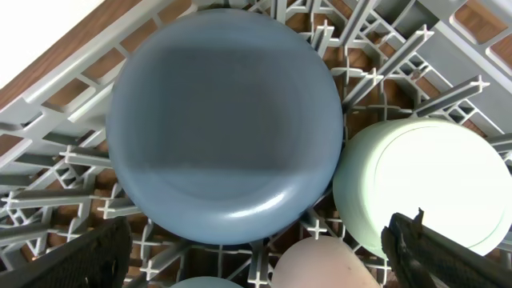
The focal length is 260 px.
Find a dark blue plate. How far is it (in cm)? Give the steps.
Pixel: (225, 120)
Edge pixels: (139, 207), (310, 45)
Size in pixels = √((310 − 139)² + (207 − 45)²) = 236 px
True size ≈ 17.4 cm
Distance from the camera = focal length × true size / size in pixels = 260 × 17.4 / 236 = 19.2 cm
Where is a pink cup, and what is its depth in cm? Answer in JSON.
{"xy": [324, 264], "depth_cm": 18.0}
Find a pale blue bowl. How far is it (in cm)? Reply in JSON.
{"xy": [424, 184], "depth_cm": 17.3}
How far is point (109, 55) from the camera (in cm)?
22.1
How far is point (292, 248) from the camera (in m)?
0.203
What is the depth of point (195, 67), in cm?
18.4
